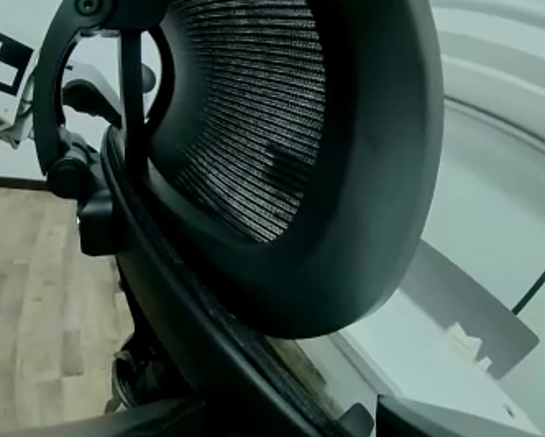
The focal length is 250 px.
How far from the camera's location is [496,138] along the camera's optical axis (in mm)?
1218

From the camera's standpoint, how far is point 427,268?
112.8 cm

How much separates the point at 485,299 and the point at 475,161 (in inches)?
34.60

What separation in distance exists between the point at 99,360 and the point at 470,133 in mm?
2611

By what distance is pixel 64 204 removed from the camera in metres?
2.21

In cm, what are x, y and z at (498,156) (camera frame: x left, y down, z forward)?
(-132.1, -44.5, 119.9)

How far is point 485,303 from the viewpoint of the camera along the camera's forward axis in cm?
88.6

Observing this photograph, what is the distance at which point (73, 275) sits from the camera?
5.071 ft

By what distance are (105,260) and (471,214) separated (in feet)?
8.63

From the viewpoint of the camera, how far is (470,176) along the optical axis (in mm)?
1317

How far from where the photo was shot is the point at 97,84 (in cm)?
28.0

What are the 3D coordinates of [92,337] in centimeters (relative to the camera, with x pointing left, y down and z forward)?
(109.5, 64.9, 119.9)

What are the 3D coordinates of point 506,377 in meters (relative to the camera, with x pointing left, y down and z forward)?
(-1.102, 0.669, 0.723)

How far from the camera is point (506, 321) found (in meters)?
0.79

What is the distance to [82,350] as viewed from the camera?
1100mm
